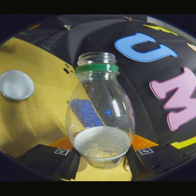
- The desk at (37, 114) or the point at (96, 160), which one's closer?
- the point at (96, 160)
- Please tell me the depth of the point at (142, 57) as seen from the camera. Report lengths in centimeters.
- 34.2 centimetres
- Looking from the camera, how much further away is the point at (161, 107) than the point at (133, 130)? Report lengths in centimeters.
- 26.7 centimetres
- between the point at (28, 91) and the point at (169, 74) which is further from camera
- the point at (169, 74)
